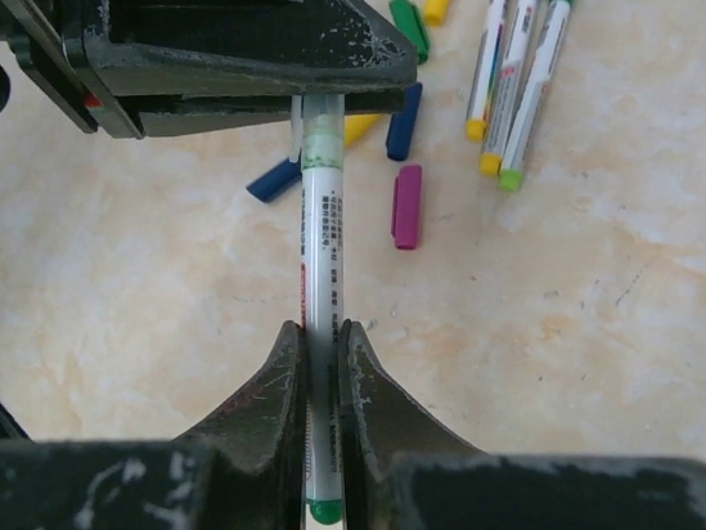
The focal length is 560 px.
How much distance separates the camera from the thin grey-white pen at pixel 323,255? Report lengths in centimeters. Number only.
13.8
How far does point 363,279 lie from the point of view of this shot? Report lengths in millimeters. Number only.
278
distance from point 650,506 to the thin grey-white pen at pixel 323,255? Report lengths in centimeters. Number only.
11.0
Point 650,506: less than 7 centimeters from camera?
yes
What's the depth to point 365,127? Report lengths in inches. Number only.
11.6
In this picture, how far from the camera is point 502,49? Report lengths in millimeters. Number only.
280
